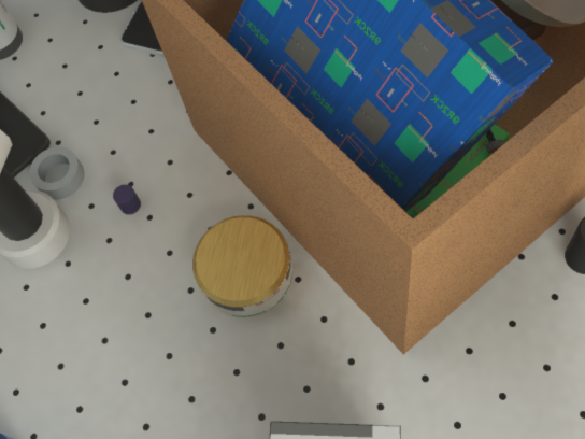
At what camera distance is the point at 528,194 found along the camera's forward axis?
54.7 cm

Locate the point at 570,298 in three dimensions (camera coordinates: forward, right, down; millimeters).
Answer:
(656, 231, 66)

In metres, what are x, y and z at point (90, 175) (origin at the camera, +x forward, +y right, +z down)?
(0.757, -0.199, -0.043)

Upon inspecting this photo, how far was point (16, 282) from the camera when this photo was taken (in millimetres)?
715

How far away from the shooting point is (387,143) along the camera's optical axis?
0.528m

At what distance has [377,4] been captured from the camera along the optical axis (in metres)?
0.482

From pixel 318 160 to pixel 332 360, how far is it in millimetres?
227

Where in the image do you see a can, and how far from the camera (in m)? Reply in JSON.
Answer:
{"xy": [243, 266], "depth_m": 0.661}

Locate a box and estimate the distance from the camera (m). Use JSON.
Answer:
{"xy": [380, 37], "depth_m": 0.492}

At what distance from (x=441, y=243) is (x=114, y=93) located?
44.4cm

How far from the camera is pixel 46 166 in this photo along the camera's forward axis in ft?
2.488

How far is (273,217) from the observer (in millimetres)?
717

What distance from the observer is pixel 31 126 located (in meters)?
0.781

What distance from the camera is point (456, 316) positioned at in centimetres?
65.9
